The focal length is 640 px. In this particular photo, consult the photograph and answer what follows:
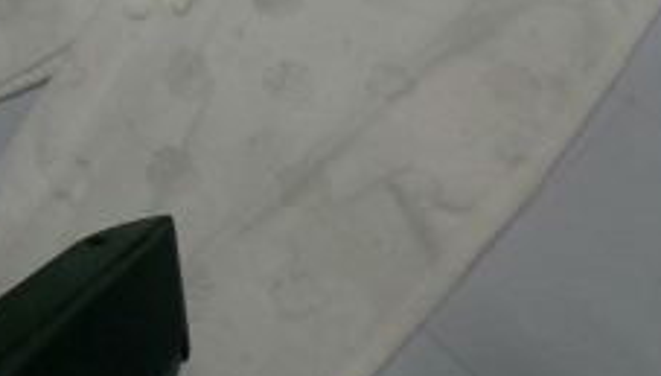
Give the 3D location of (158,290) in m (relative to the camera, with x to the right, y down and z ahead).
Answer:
(-0.022, 0.014, 0.089)

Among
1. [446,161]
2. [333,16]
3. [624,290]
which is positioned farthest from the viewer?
[333,16]

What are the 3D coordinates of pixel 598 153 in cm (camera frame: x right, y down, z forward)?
(7.7, -1.0, 17.4)

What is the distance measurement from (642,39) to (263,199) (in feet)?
0.414

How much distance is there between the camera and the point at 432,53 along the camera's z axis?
0.199m

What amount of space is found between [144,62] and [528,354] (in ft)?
0.495

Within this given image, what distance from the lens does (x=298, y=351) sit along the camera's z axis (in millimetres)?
169

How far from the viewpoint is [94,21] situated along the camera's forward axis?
0.739ft

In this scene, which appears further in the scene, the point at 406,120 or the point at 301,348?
the point at 406,120

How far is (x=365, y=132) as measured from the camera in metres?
0.192

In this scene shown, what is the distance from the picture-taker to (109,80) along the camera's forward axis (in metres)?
0.217

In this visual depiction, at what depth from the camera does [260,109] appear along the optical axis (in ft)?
0.670

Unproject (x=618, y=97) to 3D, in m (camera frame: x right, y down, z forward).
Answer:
(0.086, -0.027, 0.180)

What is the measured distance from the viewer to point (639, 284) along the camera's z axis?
157 millimetres

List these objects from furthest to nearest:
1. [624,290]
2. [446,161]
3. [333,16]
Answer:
[333,16]
[446,161]
[624,290]

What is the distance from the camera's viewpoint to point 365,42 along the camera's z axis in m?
0.207

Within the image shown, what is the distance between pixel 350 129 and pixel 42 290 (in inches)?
4.99

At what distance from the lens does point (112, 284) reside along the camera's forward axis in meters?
0.079

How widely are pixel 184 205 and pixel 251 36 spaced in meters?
0.061

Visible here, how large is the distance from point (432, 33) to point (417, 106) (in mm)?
28

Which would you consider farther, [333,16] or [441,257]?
[333,16]

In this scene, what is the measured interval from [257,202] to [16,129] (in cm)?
9.0
